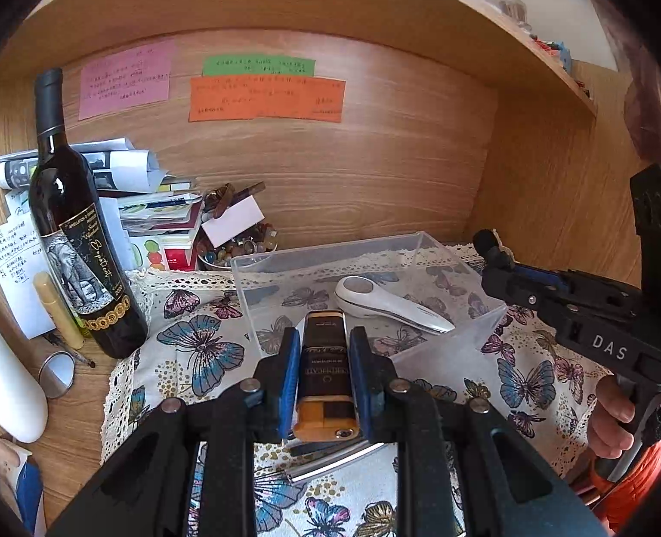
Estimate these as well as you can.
Is point x=280, y=179 further away from the camera than point x=109, y=353?
yes
Is point x=396, y=425 further away from the camera than point x=128, y=290?
no
Point x=109, y=353 and point x=349, y=308: distance, in mm?
278 millimeters
What's the range from the camera to point x=349, y=308, in mm?
291 millimeters
From point x=516, y=352, how far is point x=396, y=425, in mm?
309 millimeters
How far from the camera would you say point x=128, y=111 is, in mm?
221 millimeters
